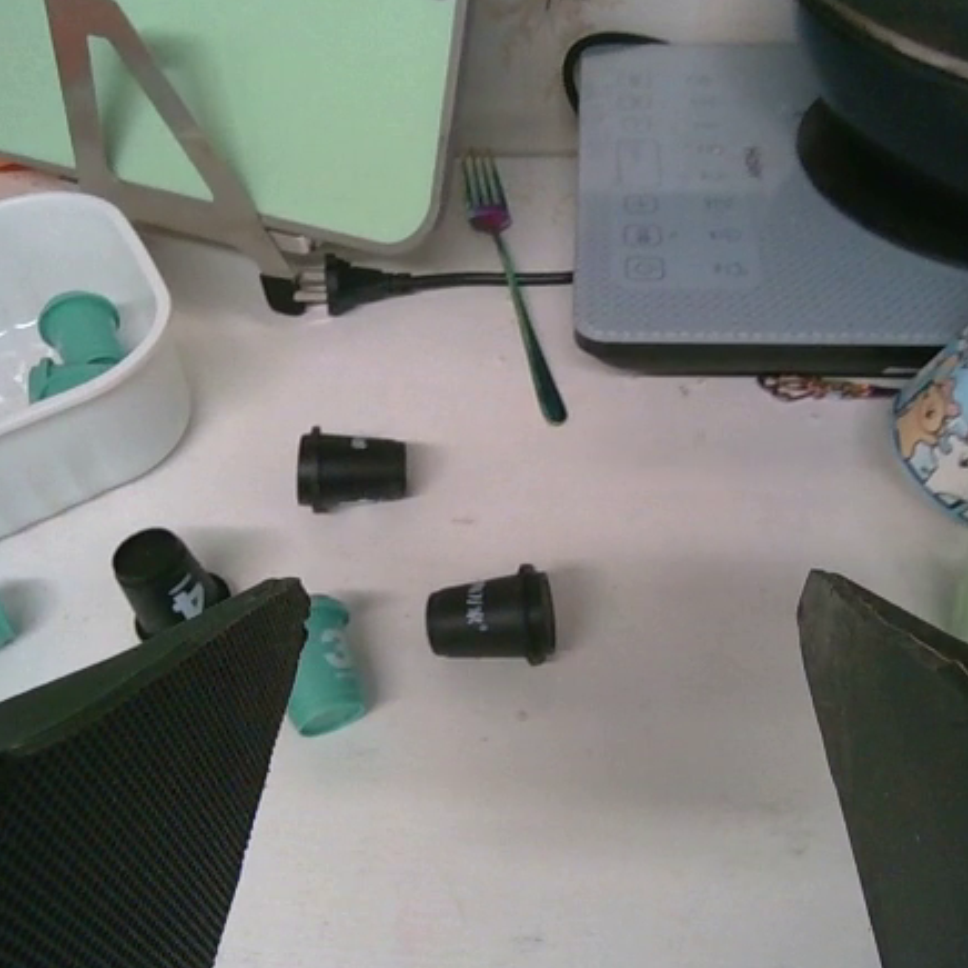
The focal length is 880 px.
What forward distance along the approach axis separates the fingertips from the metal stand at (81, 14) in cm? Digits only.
31.7
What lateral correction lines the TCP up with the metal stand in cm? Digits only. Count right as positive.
-19.9
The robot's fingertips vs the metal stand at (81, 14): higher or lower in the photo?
lower
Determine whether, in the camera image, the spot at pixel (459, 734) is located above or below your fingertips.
below
